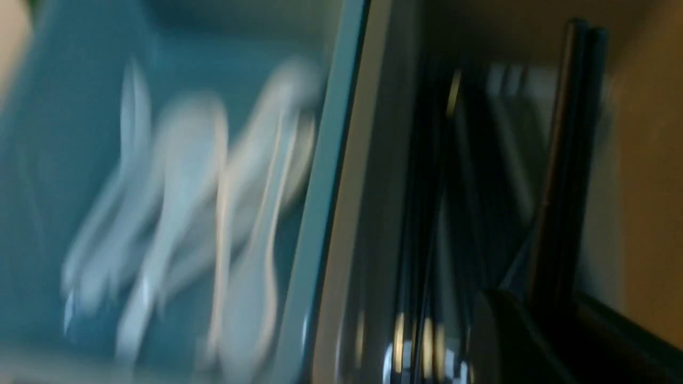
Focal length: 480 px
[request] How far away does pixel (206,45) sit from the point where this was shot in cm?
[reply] 41.8 cm or so.
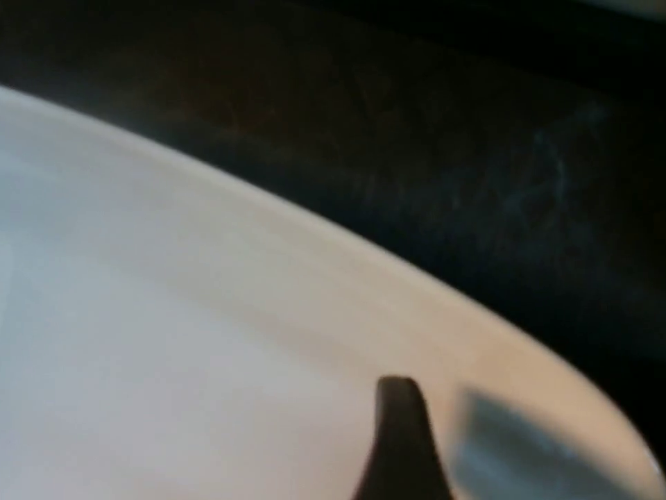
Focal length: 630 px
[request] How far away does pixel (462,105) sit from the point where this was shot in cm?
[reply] 12.8 cm or so.
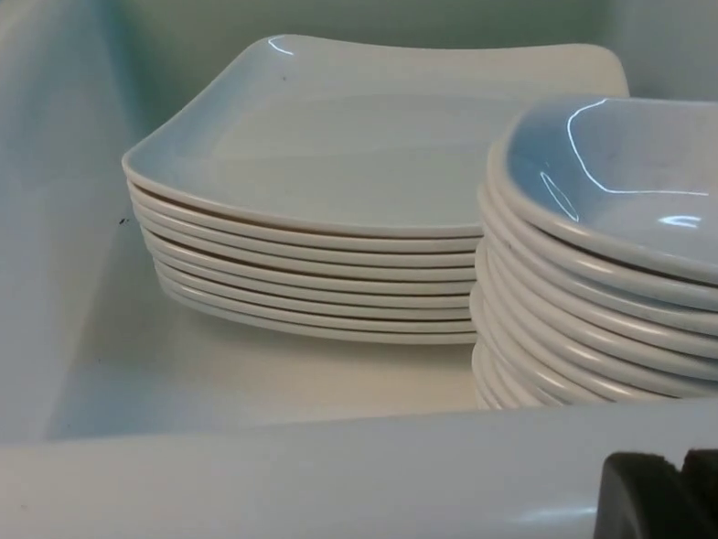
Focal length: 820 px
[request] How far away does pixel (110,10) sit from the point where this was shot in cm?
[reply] 55.4 cm or so.
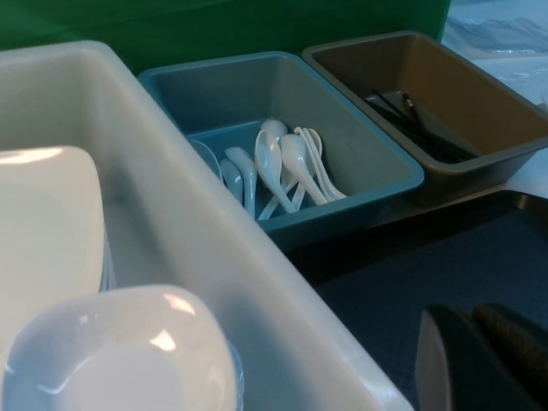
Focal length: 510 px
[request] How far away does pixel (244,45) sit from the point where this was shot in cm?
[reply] 68.4 cm or so.
